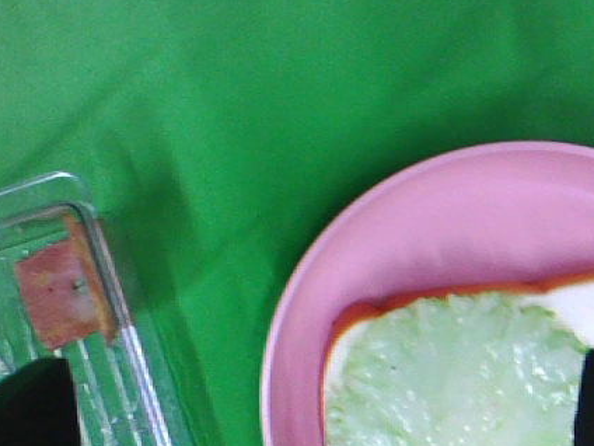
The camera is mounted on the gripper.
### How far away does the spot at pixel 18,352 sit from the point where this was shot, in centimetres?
~31.4 cm

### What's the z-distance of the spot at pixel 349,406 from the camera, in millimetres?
~278 mm

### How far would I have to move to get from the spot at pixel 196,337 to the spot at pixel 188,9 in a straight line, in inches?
~5.6 in

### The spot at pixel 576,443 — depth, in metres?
~0.121 m

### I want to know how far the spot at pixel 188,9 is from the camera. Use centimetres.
~30.3 cm

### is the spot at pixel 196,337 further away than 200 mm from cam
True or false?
True

